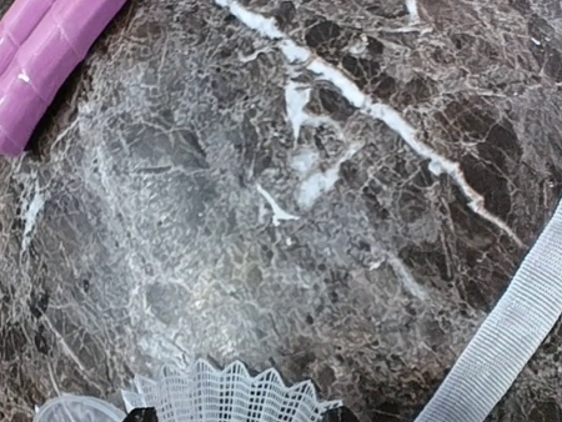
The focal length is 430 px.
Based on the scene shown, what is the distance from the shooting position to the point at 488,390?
0.115 meters

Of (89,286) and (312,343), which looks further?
(89,286)

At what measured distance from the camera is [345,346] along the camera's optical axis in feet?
0.425

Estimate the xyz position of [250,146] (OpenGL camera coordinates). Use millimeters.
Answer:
(-10, 22, -146)

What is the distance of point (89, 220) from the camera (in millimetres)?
159

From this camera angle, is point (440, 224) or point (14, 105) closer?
point (440, 224)

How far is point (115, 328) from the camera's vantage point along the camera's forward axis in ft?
0.492

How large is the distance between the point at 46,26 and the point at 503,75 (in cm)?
17.6

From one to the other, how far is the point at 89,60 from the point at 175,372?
0.137m

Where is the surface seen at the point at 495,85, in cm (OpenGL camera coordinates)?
(7.2, 4.1, -12.7)

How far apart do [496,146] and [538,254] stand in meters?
0.036

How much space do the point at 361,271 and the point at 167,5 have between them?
132 millimetres

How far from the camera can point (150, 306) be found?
0.483 feet

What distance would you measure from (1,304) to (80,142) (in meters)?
0.086

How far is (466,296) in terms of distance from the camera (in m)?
0.122

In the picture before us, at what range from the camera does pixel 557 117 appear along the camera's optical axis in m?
0.121

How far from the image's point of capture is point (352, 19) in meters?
0.142

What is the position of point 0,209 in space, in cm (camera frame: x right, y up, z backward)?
(-13.3, 0.1, -17.3)

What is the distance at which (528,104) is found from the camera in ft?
0.406

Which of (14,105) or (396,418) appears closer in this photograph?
(396,418)
